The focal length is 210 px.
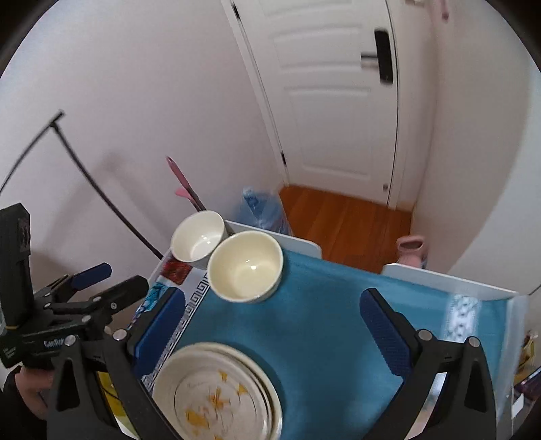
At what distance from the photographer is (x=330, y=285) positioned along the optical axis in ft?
0.927

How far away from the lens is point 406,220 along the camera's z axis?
1.087 meters

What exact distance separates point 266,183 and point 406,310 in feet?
4.076

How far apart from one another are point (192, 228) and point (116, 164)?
0.504 m

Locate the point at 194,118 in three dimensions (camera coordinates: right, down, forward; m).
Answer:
(-0.334, -0.494, 0.778)

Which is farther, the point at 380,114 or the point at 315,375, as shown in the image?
the point at 380,114

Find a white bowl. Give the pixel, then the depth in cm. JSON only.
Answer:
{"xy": [198, 237], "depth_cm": 38.0}

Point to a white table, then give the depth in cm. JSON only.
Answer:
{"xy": [440, 278], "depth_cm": 20.6}

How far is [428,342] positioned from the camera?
0.053 meters

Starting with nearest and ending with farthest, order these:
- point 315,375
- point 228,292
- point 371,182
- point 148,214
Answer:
point 315,375
point 228,292
point 148,214
point 371,182

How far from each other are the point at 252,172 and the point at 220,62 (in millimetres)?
680

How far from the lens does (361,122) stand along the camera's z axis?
2.818ft

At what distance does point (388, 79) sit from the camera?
1.986ft

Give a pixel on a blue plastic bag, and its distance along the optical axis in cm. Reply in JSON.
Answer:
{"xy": [260, 206], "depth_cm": 94.8}

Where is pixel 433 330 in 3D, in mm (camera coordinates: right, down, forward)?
(221, 136, 192)

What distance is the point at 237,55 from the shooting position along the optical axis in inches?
31.04

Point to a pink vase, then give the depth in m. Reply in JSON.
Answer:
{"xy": [411, 249], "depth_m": 0.539}

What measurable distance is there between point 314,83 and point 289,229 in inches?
30.82

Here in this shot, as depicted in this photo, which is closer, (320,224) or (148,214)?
(148,214)

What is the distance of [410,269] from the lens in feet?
0.747

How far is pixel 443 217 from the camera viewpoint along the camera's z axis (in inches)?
17.44

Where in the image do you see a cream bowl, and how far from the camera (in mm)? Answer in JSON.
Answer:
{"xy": [245, 266], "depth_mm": 325}
